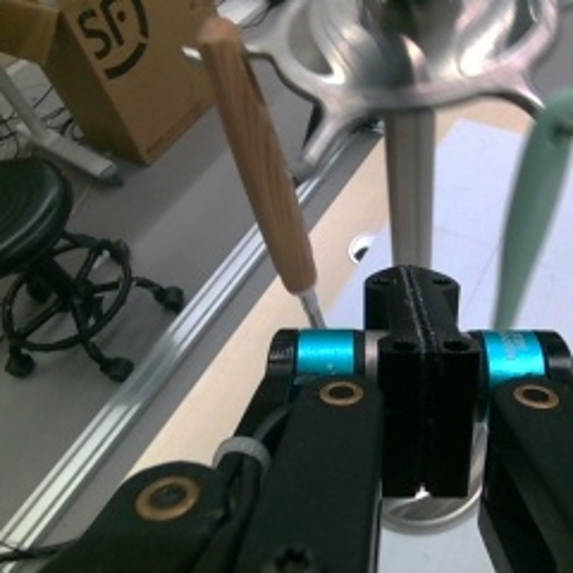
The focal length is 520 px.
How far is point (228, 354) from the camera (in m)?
0.561
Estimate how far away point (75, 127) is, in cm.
185.2
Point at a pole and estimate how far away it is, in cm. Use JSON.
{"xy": [407, 189], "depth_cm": 20.0}
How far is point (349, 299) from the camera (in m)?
0.566
